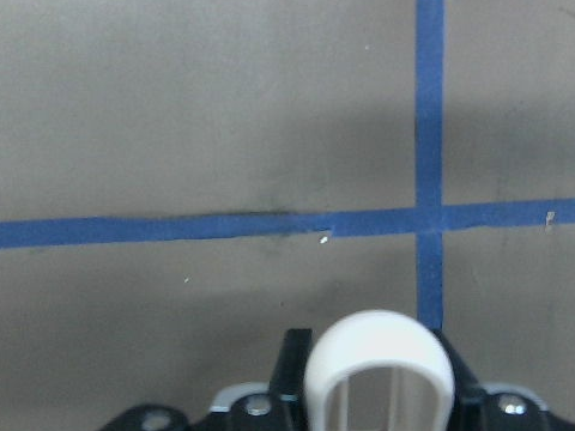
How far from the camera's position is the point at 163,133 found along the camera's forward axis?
195 mm

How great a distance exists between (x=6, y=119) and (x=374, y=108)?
125mm

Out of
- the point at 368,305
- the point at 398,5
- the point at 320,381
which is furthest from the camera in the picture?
the point at 368,305

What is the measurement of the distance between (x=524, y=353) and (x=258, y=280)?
0.11 meters

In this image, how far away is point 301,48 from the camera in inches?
7.44

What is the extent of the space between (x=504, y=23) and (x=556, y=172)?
0.06 m

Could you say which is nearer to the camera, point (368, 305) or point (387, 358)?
point (387, 358)

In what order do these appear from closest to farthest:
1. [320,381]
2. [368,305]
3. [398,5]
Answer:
1. [320,381]
2. [398,5]
3. [368,305]

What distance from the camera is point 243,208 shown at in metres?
0.20

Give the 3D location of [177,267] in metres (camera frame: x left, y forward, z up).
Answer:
(0.040, 0.206, -0.019)

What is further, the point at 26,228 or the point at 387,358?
the point at 26,228

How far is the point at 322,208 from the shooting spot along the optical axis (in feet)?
0.66

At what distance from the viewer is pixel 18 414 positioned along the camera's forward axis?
0.22 meters

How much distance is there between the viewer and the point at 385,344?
12.6cm

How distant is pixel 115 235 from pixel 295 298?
0.227 feet

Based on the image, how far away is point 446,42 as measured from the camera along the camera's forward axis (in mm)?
188

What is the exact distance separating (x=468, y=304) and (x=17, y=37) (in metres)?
0.18

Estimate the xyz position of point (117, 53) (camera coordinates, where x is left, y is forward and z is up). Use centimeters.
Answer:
(5.6, 18.9, 5.4)

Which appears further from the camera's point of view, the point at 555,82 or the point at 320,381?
the point at 555,82

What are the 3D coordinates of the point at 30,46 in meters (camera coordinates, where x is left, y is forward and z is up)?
(0.084, 0.189, 0.056)

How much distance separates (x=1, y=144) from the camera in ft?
0.64

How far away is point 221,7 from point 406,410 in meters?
0.14

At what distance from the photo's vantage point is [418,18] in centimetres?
18.7
